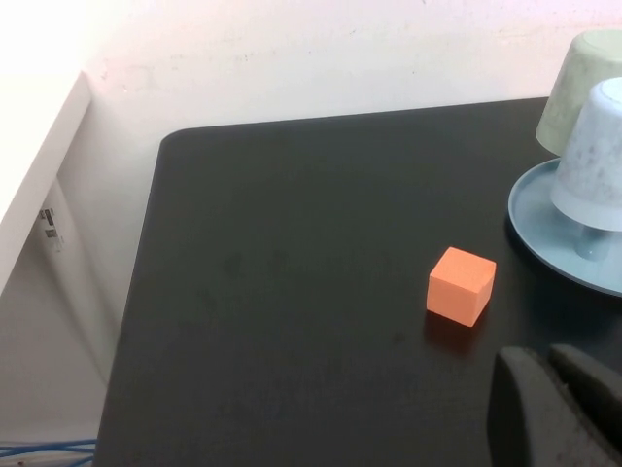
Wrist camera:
What's the spatial distance between pixel 118,170 and pixel 422,198?
(a) 33.8 centimetres
(b) 54.5 centimetres
(a) 33.8 centimetres

In three-dimensional space, how far apart are pixel 87,217 and pixel 249,230?
(a) 28.5 centimetres
(b) 14.7 centimetres
(a) 28.5 centimetres

How far from the camera would you say pixel 403,29 is?
(a) 56.9 centimetres
(b) 34.5 centimetres
(a) 56.9 centimetres

